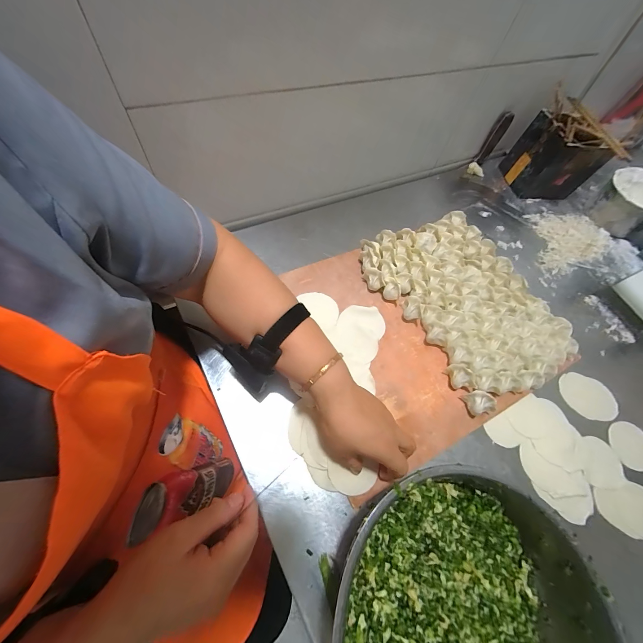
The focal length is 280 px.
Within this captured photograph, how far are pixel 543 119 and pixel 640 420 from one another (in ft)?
2.049

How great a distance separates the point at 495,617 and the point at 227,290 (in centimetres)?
45.7

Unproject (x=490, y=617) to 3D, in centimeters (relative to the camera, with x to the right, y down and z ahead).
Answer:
(18.3, 32.0, 29.8)

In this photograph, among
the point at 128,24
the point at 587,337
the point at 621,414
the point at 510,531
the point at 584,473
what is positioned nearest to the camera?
the point at 128,24

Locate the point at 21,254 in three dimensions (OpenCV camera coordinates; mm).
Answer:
(-158, -35, 145)

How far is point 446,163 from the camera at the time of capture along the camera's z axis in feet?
2.183

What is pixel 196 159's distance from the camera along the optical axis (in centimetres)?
50.6

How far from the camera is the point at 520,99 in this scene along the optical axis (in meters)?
0.595

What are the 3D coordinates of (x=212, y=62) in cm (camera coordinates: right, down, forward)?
(-13.5, -32.2, 34.3)

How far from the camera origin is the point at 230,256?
0.959ft

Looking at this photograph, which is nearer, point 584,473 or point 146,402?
point 146,402

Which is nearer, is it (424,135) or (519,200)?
(424,135)

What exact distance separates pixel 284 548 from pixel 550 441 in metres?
0.413

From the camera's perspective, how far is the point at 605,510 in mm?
391

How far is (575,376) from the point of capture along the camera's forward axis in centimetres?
48.2

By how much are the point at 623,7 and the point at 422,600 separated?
1.012 meters

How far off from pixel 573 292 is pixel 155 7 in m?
0.795

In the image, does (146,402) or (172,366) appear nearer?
(146,402)

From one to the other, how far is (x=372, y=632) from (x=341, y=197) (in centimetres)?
65.2

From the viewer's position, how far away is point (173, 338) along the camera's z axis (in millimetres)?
403

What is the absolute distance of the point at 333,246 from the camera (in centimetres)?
53.5

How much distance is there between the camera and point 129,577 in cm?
20.3

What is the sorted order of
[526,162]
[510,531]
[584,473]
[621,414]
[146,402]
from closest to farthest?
1. [146,402]
2. [510,531]
3. [584,473]
4. [621,414]
5. [526,162]
